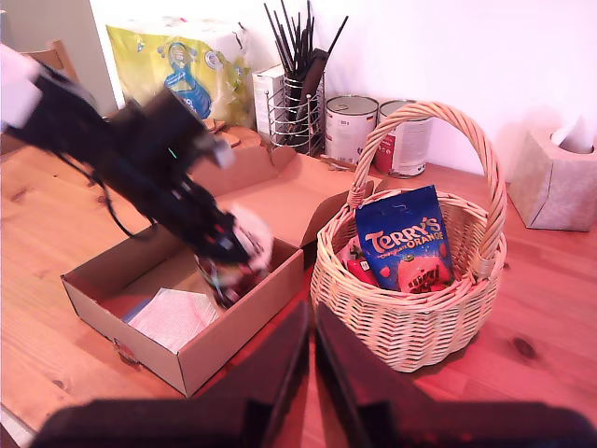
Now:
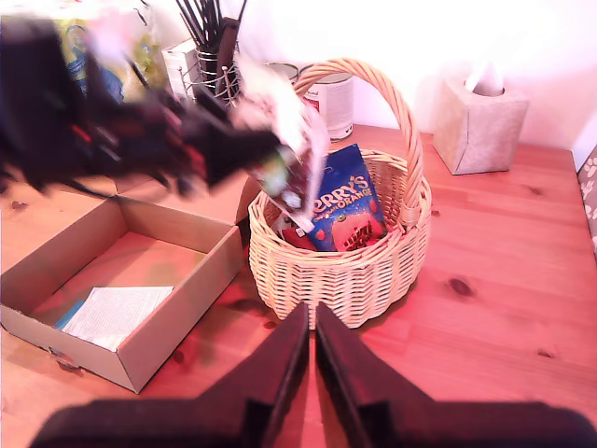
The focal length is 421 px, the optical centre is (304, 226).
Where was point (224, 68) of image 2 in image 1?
[308, 96]
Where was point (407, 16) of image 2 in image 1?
[497, 63]
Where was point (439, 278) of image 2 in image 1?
[503, 335]
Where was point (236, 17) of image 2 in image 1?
[326, 49]
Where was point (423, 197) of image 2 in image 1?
[498, 249]
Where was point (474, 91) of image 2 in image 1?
[560, 146]
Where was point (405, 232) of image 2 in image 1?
[475, 283]
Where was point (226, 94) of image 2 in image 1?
[305, 121]
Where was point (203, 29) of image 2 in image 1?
[294, 58]
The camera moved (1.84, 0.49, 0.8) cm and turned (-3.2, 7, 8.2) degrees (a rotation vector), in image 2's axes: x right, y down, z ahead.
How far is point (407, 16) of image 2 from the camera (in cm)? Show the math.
In image 1: (497, 63)
Lens distortion: small
Corrected for the turn = (497, 63) rotated by (3.2, -7, -8.2) degrees = (416, 21)
Disparity in x = 416 - 407 = 9 px, too small to triangulate
Depth by eye: about 71.8 cm
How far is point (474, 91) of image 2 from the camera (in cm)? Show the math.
In image 1: (560, 146)
Lens distortion: small
Corrected for the turn = (560, 146) rotated by (3.2, -7, -8.2) degrees = (483, 96)
Disparity in x = 483 - 474 = 9 px, too small to triangulate
Depth by eye: about 68.3 cm
